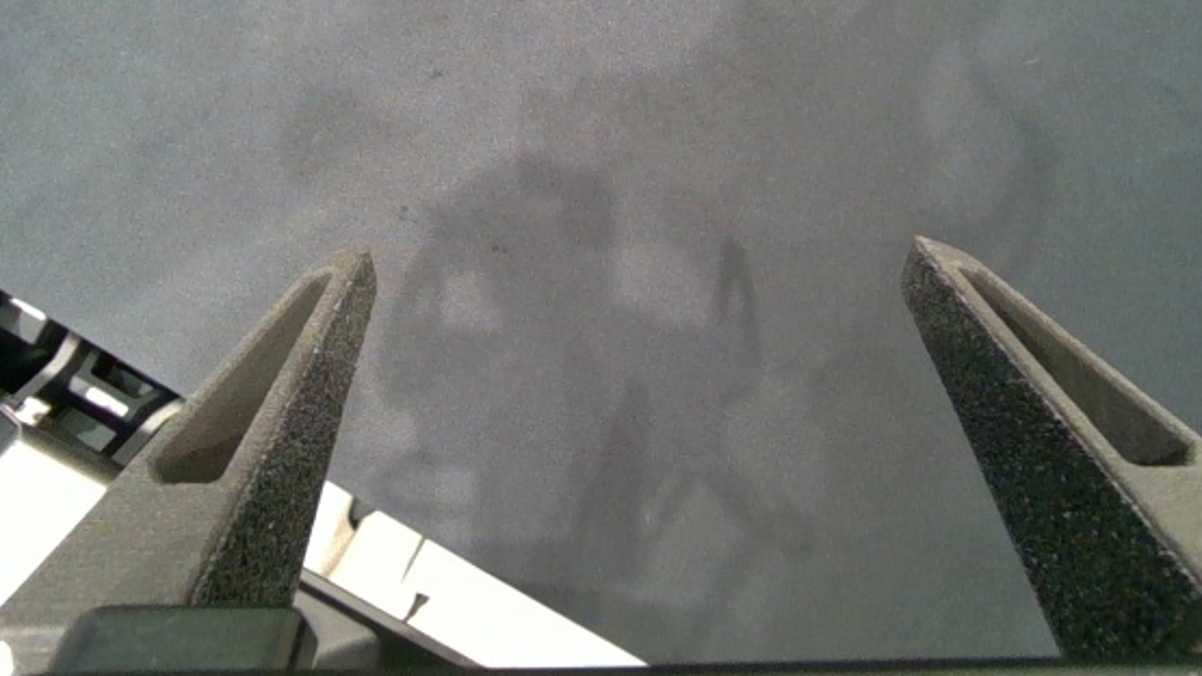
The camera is 23.6 centimetres above the table.
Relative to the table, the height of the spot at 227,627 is 17.9 centimetres.
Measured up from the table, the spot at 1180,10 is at 0.0 centimetres.
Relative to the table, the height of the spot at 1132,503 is 17.1 centimetres.
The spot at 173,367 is 0.0 centimetres above the table.
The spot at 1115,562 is 17.0 centimetres above the table.
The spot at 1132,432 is 15.8 centimetres above the table.
